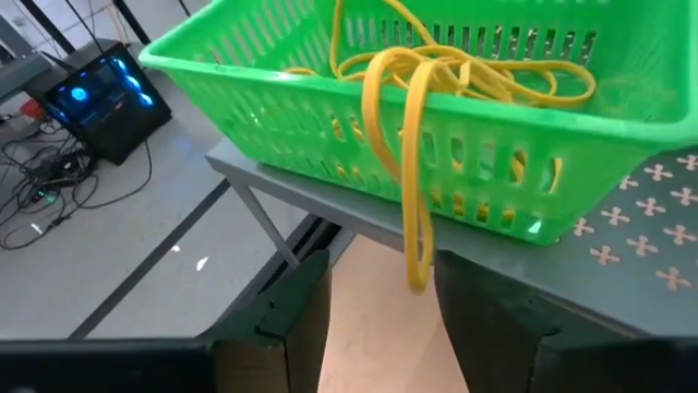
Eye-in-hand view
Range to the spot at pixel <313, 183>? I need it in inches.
approximately 5.5 in

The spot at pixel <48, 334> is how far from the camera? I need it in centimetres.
approximately 135.0 cm

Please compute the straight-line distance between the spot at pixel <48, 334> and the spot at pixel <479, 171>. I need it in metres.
approximately 1.821 m

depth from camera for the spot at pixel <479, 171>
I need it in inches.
approximately 3.4 in

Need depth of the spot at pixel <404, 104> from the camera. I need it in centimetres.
approximately 7.4 cm

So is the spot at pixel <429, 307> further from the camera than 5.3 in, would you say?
yes

